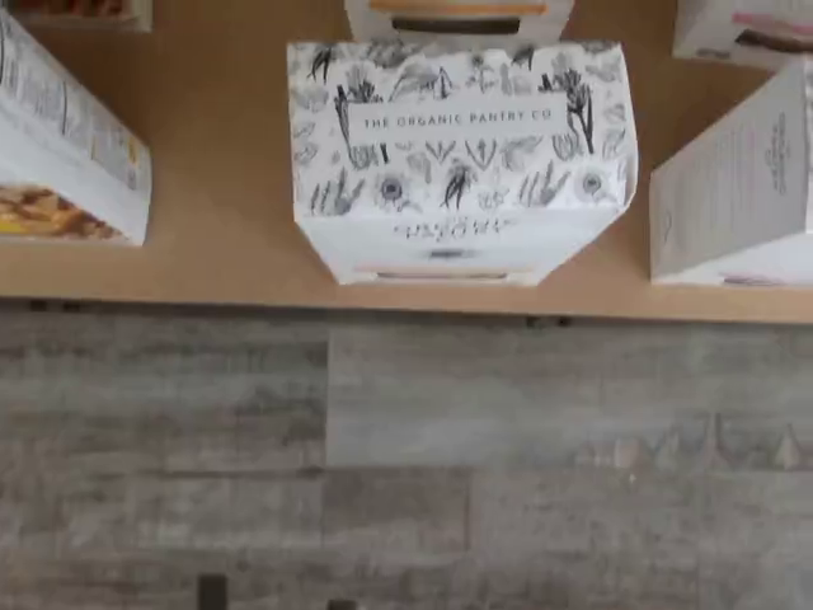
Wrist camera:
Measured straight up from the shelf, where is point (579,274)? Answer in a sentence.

It's 0.0 centimetres up.

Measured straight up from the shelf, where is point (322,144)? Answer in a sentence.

It's 18.5 centimetres up.

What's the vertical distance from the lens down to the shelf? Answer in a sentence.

The camera is at 45.2 centimetres.

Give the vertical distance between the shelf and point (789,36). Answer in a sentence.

Its height is 4.6 centimetres.

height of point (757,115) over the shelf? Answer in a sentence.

Its height is 14.6 centimetres.

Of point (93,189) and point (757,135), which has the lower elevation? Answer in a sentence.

It's point (93,189).

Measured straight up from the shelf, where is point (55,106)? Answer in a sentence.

Its height is 12.9 centimetres.

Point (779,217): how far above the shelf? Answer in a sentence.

Its height is 16.1 centimetres.

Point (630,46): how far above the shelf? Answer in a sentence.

It's 0.0 centimetres up.

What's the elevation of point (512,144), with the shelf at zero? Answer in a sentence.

Its height is 18.8 centimetres.

